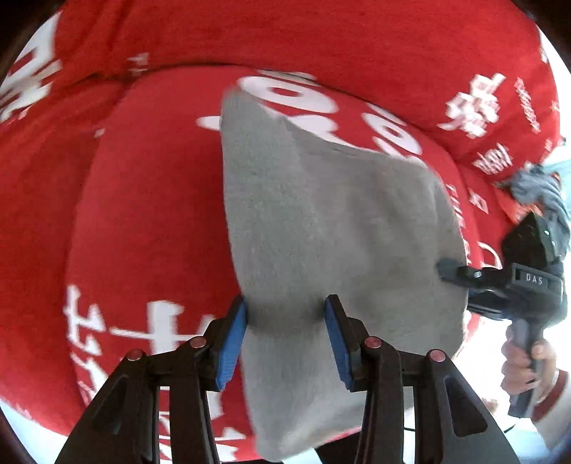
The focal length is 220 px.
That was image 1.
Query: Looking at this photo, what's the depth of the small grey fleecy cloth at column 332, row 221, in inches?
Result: approx. 6.1 inches
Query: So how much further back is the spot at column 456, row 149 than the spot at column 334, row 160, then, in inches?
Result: approx. 9.1 inches
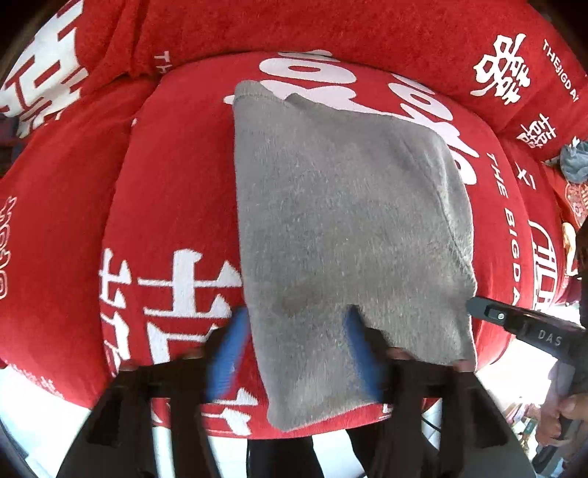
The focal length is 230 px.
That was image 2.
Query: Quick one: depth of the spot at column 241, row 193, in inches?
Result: approx. 5.9 inches
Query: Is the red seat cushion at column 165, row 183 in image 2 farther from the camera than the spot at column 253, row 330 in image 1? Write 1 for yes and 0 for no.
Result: 1
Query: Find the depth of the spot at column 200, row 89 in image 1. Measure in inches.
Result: approx. 8.0 inches
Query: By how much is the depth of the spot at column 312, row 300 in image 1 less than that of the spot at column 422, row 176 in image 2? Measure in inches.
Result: 1.2 inches
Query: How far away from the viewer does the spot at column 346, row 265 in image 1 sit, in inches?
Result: approx. 5.9 inches
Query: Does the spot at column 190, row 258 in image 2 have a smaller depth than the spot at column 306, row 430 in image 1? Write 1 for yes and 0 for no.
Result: 0
